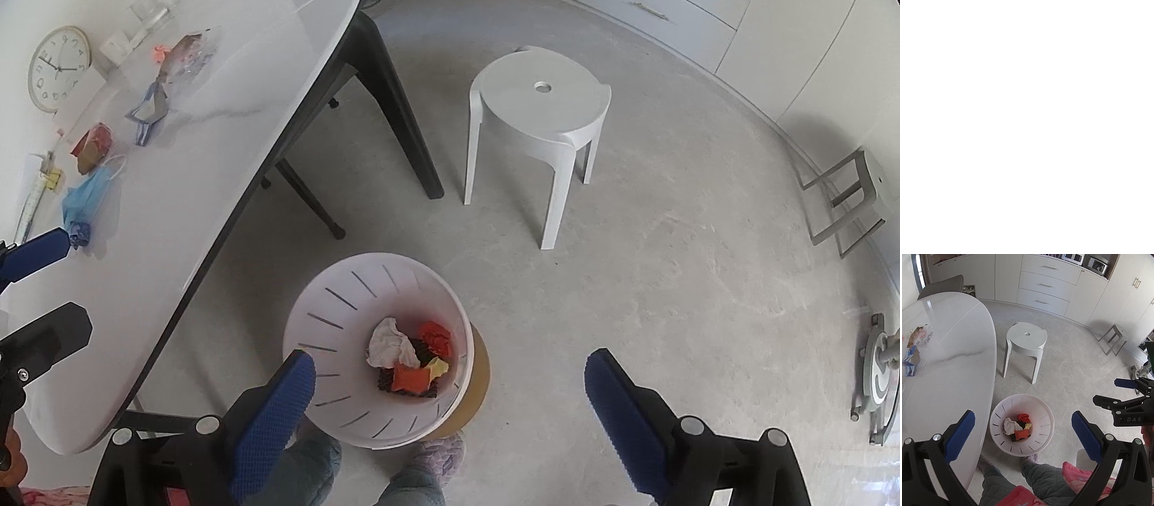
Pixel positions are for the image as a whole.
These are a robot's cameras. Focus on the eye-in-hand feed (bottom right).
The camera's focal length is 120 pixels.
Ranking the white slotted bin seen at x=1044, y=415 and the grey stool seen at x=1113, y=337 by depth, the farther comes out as the grey stool.
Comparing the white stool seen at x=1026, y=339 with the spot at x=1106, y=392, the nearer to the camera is the white stool seen at x=1026, y=339.
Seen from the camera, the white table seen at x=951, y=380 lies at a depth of 23.3 centimetres.
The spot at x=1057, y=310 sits 158.6 centimetres from the camera.
